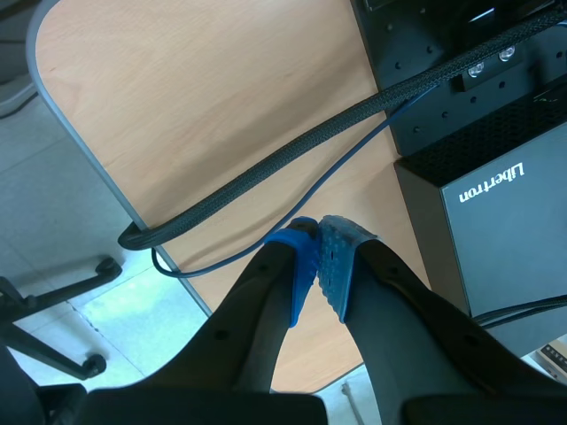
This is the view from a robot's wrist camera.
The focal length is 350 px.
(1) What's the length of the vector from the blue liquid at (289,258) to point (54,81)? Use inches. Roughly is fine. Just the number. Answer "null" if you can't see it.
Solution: null
(2) Point to a black box. Answer "null" if you can't see it.
Solution: (495,195)
